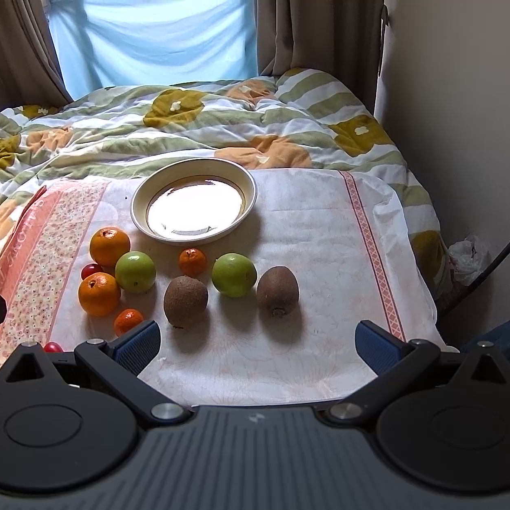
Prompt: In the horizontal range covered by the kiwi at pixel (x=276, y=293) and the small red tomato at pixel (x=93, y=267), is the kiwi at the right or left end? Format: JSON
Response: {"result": "right"}

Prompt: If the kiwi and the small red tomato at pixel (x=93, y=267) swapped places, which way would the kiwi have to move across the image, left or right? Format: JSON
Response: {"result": "left"}

